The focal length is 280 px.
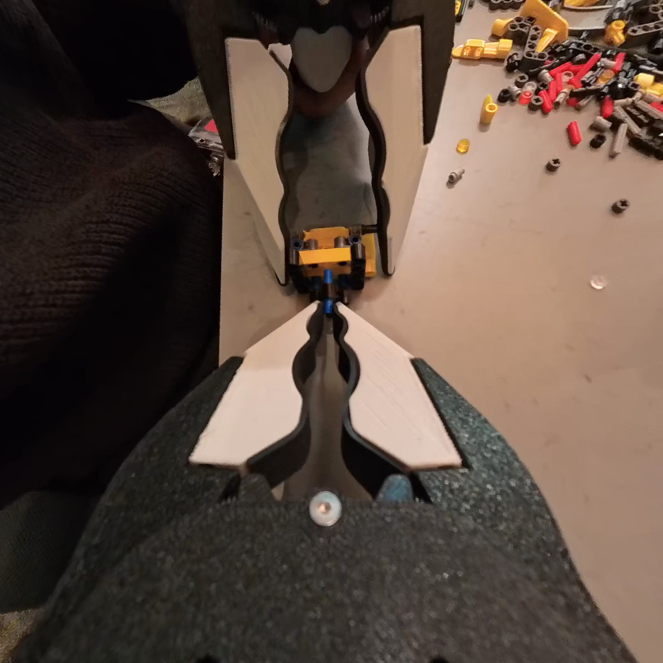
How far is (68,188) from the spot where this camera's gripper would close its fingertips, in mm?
166

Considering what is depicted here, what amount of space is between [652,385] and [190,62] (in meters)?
0.39

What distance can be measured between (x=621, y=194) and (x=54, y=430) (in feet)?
1.21

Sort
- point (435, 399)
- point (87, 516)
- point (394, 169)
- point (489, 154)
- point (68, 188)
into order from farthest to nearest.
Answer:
point (87, 516)
point (489, 154)
point (68, 188)
point (394, 169)
point (435, 399)

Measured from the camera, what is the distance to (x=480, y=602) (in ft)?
0.14

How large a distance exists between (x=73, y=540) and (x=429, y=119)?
381 mm

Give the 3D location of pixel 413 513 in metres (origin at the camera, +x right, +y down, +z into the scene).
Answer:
(0.015, 0.034, 0.051)

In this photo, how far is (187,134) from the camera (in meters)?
0.23

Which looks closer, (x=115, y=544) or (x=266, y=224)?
(x=115, y=544)

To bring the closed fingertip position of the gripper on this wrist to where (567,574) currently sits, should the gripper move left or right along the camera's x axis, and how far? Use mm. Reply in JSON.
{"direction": "right", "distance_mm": 40}

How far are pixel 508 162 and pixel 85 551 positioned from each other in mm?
256

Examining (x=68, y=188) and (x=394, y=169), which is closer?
(x=394, y=169)

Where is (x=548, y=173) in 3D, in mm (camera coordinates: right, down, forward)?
(139, -101, 178)

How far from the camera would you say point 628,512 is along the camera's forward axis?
5.16 inches

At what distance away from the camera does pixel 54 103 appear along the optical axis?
0.18 m

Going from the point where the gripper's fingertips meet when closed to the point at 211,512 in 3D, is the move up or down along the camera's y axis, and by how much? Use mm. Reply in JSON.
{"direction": "down", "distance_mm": 48}

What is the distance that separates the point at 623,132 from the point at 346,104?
18.0 centimetres

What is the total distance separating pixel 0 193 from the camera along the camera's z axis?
0.13 meters

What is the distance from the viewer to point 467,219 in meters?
0.17

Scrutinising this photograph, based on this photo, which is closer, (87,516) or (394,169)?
(394,169)

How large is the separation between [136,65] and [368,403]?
318mm

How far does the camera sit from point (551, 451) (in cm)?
14.0

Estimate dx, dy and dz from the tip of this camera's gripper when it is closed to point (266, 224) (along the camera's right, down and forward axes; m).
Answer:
(-0.033, -0.040, -0.012)

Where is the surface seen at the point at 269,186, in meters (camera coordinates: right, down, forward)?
(-0.030, -0.069, 0.132)

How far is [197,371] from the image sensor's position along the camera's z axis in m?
0.25

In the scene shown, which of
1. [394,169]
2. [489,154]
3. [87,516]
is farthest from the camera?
[87,516]

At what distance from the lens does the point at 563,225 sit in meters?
0.17
